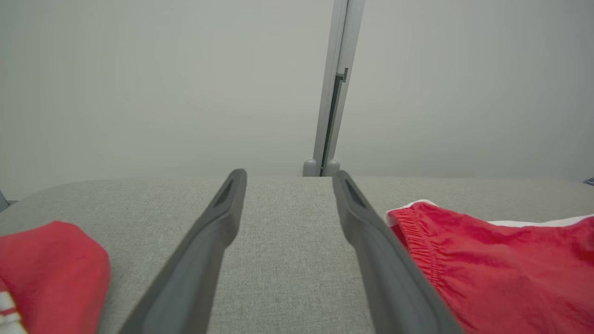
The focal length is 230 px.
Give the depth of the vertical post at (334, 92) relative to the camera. 59.2 cm
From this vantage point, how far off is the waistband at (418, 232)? 22.5 cm
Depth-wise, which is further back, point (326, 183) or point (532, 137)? point (532, 137)
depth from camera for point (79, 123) 55.2 cm
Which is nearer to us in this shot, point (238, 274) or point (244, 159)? point (238, 274)
